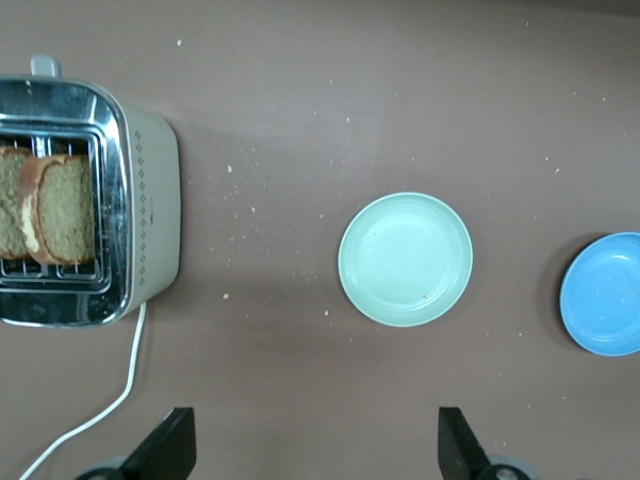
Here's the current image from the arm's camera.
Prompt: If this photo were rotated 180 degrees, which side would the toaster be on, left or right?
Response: right

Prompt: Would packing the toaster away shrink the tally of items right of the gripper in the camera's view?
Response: no

